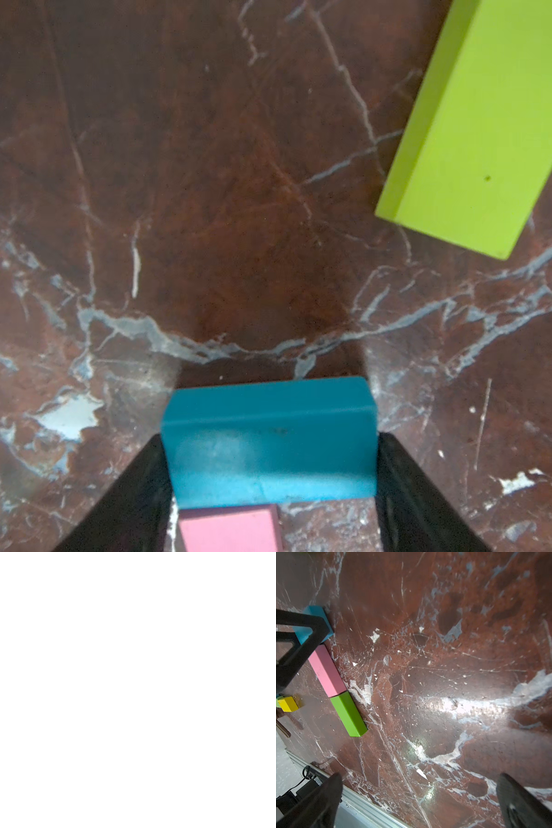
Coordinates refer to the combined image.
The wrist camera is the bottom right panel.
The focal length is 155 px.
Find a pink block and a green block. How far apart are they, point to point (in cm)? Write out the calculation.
Pink block: at (326, 671), depth ≈ 19.4 cm
Green block: at (348, 714), depth ≈ 20.6 cm
Difference in the image plane ≈ 5.6 cm
Depth difference = 20.6 - 19.4 = 1.2 cm
Total distance = √(difference in the image plane² + depth difference²) = √(5.6² + 1.2²) = 5.7 cm
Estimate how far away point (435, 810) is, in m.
0.216
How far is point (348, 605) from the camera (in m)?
0.150
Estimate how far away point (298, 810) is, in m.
0.066
